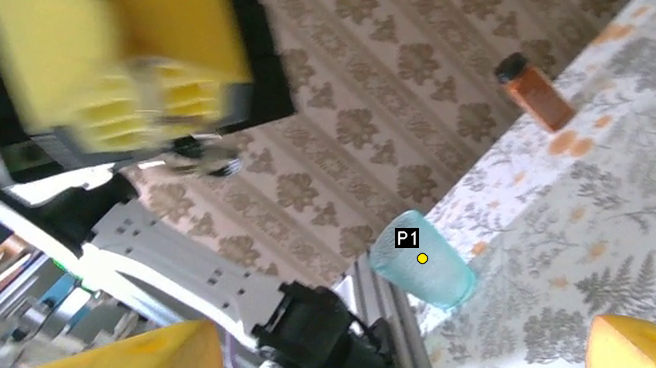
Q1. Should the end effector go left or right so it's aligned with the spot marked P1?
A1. Right.

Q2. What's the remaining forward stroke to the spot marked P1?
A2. Approx. 33.6cm.

